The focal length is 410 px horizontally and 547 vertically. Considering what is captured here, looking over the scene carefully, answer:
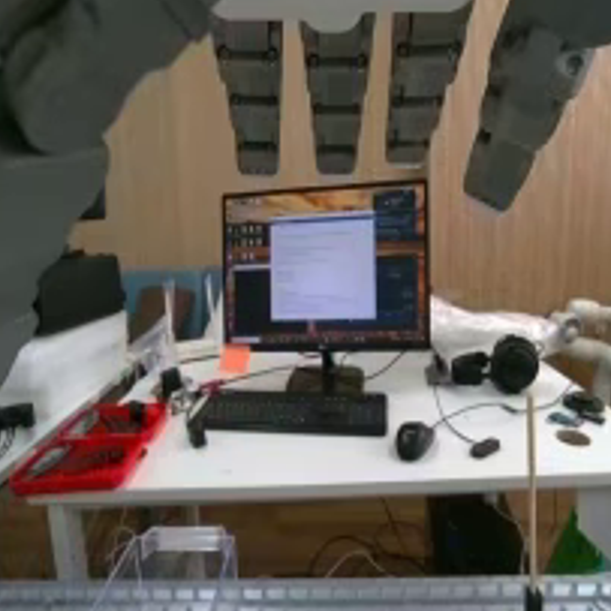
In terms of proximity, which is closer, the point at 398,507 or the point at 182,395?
the point at 182,395

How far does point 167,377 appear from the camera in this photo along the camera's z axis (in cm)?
107.6

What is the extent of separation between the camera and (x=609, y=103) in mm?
2401

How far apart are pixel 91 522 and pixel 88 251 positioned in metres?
1.412

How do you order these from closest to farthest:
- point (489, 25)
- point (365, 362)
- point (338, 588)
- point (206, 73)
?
point (338, 588) < point (365, 362) < point (489, 25) < point (206, 73)

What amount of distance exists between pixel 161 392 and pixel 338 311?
1.610 feet

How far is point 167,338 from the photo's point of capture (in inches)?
46.04

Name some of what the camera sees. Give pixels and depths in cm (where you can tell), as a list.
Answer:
- transparent box (173, 579)
- monitor (326, 269): 105.6 cm

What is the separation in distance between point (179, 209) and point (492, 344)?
212.8 cm

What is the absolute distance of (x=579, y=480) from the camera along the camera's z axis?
69.7 cm

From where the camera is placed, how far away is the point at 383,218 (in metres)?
1.029

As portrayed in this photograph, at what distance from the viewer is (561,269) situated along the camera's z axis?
2474 mm

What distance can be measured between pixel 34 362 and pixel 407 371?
3.078ft

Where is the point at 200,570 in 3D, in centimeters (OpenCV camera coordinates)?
(-10.7, 20.3, 41.6)

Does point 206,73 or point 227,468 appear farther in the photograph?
point 206,73

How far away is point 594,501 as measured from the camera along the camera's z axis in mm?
734

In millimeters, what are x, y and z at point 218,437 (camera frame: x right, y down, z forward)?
(-186, 213, 877)

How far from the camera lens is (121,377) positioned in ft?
4.196
